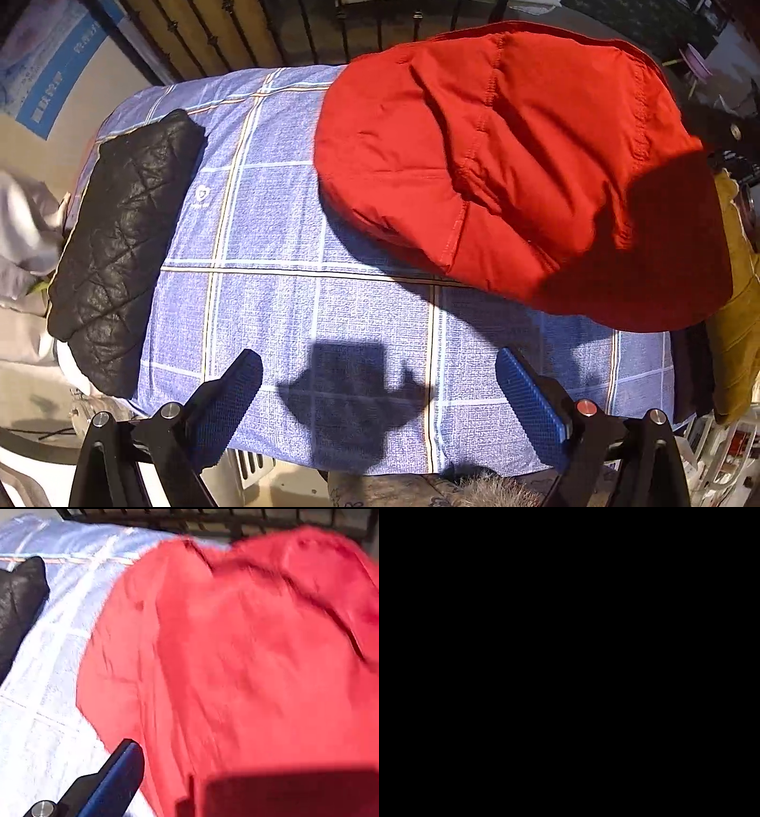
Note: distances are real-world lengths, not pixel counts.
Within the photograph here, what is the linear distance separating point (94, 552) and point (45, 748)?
38.4 centimetres

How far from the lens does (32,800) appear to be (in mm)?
450

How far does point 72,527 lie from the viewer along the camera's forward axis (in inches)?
27.61

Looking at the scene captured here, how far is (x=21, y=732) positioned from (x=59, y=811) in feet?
1.668

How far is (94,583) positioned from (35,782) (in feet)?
1.186

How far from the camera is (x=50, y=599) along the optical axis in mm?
606

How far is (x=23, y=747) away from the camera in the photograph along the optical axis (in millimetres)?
495

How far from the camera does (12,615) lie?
0.537 meters

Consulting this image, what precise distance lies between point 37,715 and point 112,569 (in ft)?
0.963

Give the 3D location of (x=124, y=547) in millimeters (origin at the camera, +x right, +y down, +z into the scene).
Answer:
(-135, -221, 604)

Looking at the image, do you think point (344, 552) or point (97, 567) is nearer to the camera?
point (344, 552)

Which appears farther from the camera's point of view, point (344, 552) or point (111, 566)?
point (111, 566)

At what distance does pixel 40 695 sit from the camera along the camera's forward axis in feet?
1.722

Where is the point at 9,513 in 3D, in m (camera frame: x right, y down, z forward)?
(-0.769, -0.568, 1.073)

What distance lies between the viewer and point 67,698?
506 millimetres

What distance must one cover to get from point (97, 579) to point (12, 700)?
0.274 meters

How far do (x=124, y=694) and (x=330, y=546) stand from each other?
0.241 m

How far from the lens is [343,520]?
1.052m

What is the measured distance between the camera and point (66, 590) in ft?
1.976

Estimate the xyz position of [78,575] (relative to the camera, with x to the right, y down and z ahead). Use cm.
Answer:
(-22.7, -16.7, 60.9)
